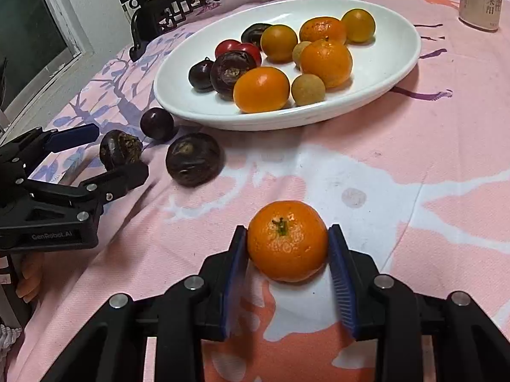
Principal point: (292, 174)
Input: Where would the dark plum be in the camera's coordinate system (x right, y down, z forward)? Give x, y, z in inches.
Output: (-4.4, -1.4, 7.9)
